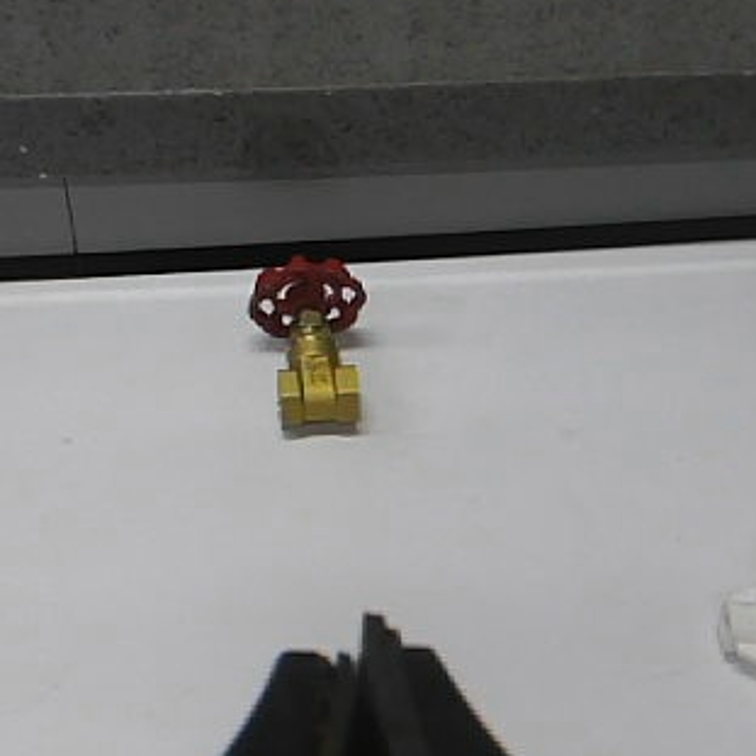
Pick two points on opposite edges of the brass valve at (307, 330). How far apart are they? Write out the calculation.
Actual size ≈ 7.3 cm
Endpoints: (307, 261), (307, 424)
Size in pixels = 424 - 261 = 163 px
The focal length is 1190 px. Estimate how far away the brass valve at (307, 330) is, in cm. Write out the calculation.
Distance = focal length · actual size / size in pixels = 1190 · 7.3 / 163 = 53.3 cm
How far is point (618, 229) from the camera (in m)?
0.609
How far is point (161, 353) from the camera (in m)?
0.543
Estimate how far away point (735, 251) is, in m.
0.604
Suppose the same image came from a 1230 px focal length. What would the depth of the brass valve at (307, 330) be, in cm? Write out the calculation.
Distance = focal length · actual size / size in pixels = 1230 · 7.3 / 163 = 55.1 cm
